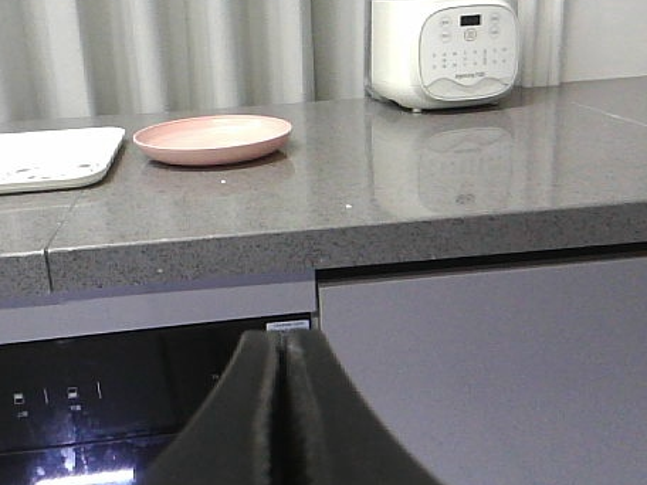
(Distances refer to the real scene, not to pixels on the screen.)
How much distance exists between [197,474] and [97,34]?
47.13 inches

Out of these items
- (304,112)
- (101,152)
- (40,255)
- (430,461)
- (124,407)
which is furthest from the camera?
(304,112)

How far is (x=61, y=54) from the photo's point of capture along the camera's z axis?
1.139 meters

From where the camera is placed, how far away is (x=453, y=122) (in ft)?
3.252

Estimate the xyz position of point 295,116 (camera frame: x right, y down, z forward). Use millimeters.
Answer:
(-43, -196, 1092)

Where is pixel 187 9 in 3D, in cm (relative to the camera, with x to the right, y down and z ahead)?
(-22.9, -39.6, 116.9)

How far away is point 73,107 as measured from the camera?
3.840 ft

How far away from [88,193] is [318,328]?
0.283m

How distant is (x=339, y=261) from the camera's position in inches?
24.59

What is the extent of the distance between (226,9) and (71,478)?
2.547 feet

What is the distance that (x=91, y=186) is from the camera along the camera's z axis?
756 mm

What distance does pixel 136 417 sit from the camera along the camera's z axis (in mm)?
667

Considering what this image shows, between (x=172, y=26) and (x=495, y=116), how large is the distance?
0.556 m

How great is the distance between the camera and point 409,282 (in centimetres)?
65.3

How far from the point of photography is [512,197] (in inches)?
26.33

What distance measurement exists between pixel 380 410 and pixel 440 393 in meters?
0.060

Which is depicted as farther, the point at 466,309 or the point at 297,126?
the point at 297,126

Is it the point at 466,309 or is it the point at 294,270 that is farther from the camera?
the point at 466,309

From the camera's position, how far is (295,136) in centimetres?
95.5

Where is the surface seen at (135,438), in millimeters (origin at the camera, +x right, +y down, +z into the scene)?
(-179, 187, 674)

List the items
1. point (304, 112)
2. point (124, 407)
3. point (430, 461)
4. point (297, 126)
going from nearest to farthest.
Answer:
1. point (124, 407)
2. point (430, 461)
3. point (297, 126)
4. point (304, 112)

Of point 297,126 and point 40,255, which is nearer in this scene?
point 40,255

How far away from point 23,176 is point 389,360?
1.505 feet
